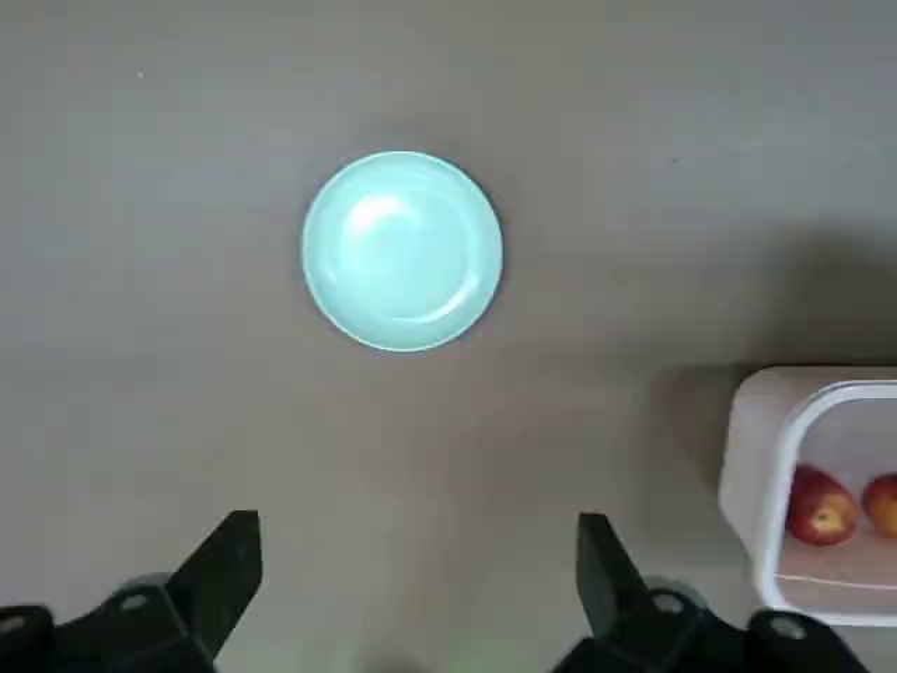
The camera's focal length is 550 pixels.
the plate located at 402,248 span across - 0.203 m.
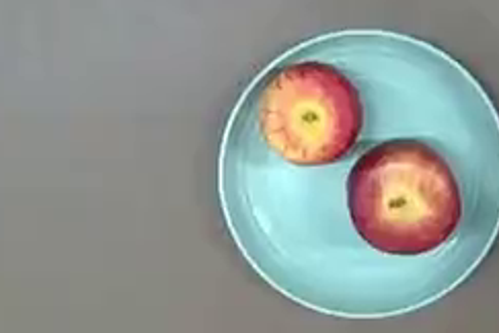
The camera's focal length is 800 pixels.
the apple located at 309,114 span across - 0.063 m.
